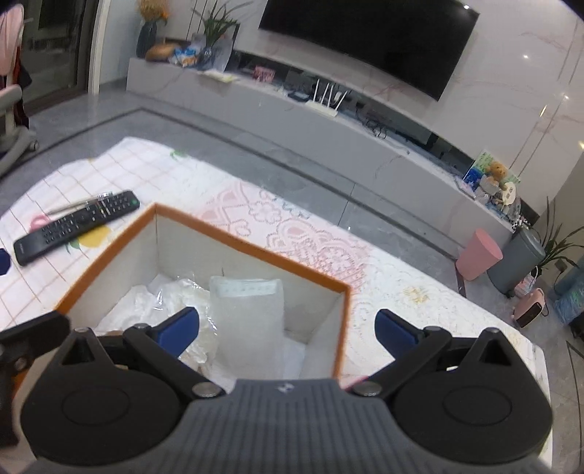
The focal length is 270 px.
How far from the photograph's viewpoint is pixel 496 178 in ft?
4.334

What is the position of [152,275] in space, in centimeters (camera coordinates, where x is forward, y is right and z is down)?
(29.4, -16.0, 3.5)

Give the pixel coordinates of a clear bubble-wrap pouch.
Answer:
(248, 321)

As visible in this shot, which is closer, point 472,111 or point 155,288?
point 155,288

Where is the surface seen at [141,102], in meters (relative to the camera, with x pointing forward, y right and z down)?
(1.622, -1.094, -1.066)

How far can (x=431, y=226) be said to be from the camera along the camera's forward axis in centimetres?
153.8

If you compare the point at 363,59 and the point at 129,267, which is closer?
the point at 129,267

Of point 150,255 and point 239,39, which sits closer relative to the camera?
point 150,255

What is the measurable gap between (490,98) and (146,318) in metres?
1.884

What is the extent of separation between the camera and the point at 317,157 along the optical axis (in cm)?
157.8

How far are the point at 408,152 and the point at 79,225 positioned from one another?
1.609m

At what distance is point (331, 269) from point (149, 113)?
1.740 metres

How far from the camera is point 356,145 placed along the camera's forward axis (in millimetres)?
1445

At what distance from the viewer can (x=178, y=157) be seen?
1.725ft

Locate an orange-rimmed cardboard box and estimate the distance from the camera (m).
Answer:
[256,248], 0.256 m

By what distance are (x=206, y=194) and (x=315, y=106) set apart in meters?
1.273

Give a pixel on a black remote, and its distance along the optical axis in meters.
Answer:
(77, 226), 0.309 meters

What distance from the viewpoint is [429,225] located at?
1540mm

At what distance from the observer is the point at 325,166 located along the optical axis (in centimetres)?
159.2

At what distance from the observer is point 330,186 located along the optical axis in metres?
1.457
